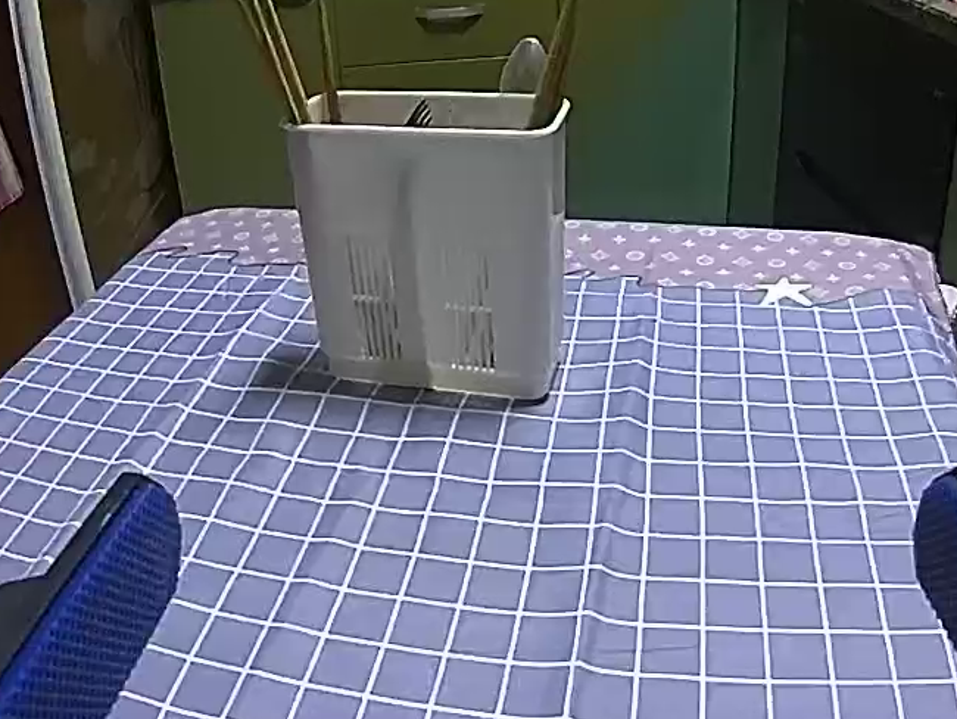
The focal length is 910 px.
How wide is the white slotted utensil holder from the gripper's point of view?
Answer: About 139 mm, judging by the image.
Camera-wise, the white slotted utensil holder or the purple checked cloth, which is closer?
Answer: The purple checked cloth is closer to the camera.
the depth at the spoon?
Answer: Close to 480 mm.
